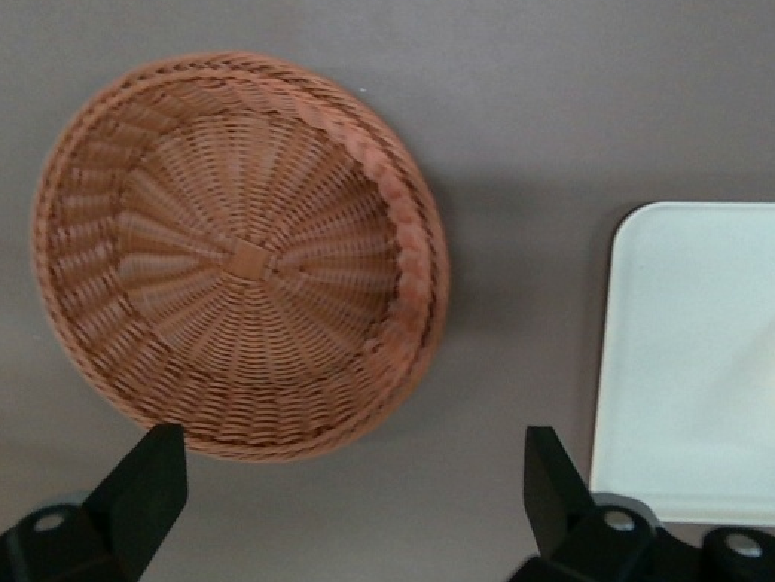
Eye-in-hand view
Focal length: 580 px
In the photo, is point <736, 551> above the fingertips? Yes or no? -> No
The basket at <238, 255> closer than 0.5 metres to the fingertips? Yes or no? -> Yes
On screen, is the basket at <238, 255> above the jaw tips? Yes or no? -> Yes
